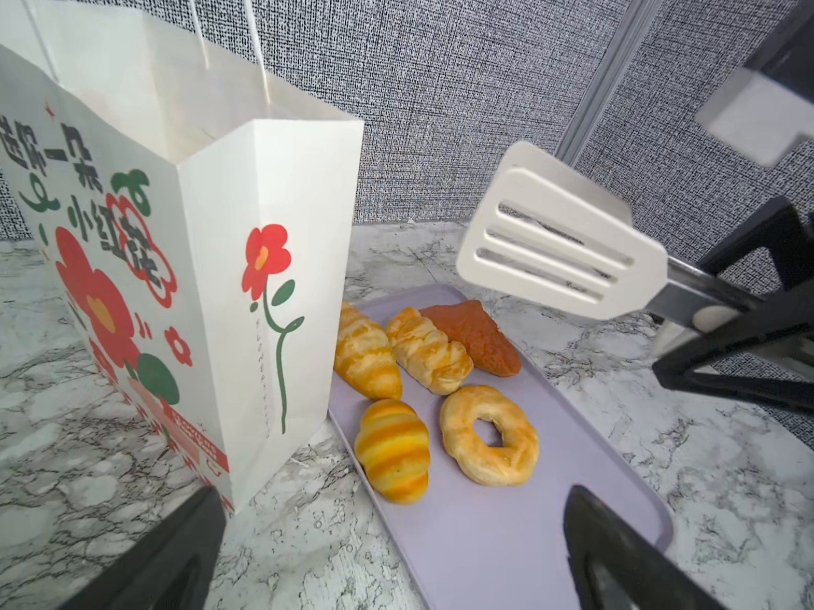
**Question:** How far is it from the white paper bag at column 200, row 230 over to the lavender tray at column 497, row 538?
**Answer:** 32.7 centimeters.

**Question:** Distance of the striped bun at column 392, row 451 from the lens?
**Answer:** 29.7 centimeters.

**Question:** Need depth of the brown triangular pastry at column 475, row 333 from the camera.
**Answer:** 43.2 centimeters.

**Question:** Work out how far the white paper bag at column 200, row 230 is from the camera's viewpoint.
**Answer:** 12.7 centimeters.

**Question:** Give the depth of the lavender tray at column 497, row 538 relative to the camera.
**Answer:** 30.8 centimeters.

